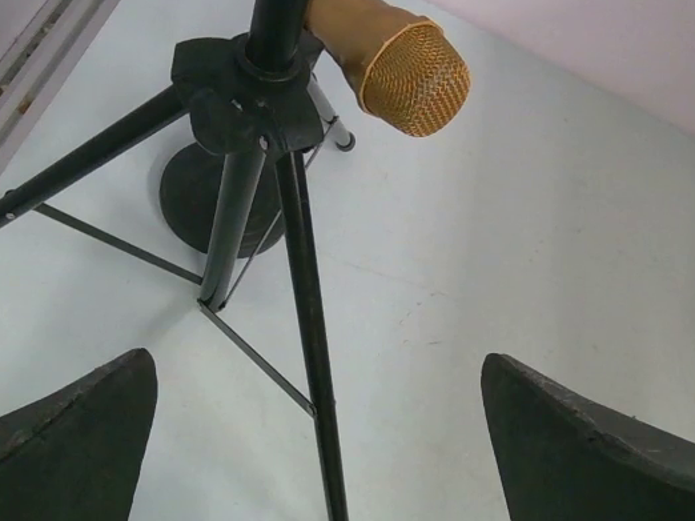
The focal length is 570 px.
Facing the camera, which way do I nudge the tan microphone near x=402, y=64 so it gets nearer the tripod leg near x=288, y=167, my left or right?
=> right
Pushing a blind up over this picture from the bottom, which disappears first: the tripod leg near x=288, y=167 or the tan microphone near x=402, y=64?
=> the tripod leg
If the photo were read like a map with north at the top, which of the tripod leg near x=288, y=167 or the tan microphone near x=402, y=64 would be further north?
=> the tan microphone
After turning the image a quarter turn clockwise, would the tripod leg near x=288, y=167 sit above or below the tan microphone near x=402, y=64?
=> above
